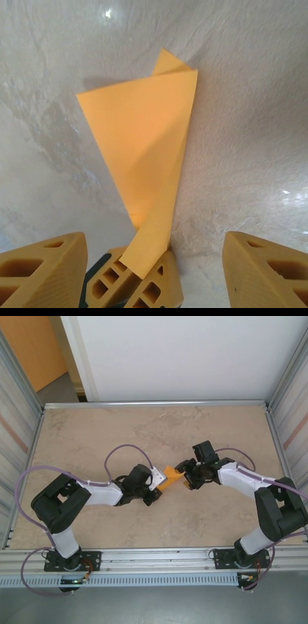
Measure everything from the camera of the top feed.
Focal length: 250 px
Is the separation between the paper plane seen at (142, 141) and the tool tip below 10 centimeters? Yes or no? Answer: Yes
